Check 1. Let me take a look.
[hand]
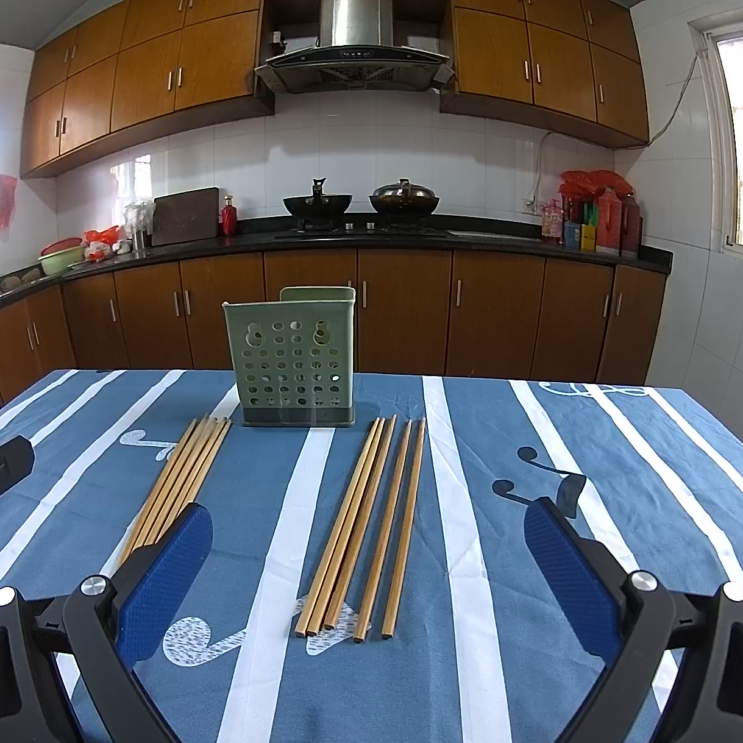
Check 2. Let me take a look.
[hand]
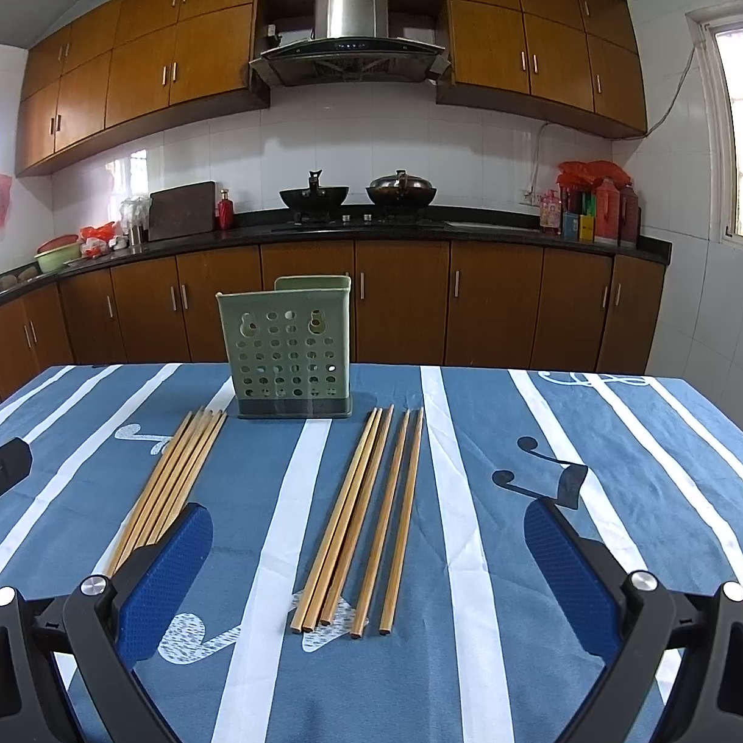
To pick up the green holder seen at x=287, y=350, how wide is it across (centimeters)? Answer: 13.1
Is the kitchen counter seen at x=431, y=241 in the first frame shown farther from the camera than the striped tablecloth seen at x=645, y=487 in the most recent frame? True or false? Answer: True.
